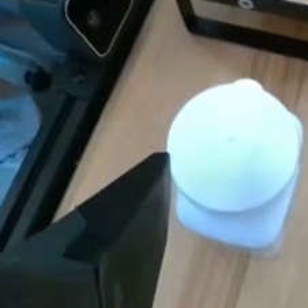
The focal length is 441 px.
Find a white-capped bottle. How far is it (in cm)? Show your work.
Location: (233, 154)
Edges: (209, 238), (255, 81)
Span in the image = sqrt((255 - 209)^2 + (238 - 81)^2) = 164 px
Real span: about 5.1 cm
Depth = focal length * real span / span in the image = 441 * 5.1 / 164 = 13.7 cm
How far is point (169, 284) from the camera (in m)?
0.20
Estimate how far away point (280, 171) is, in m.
0.12
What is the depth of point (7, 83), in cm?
92.6
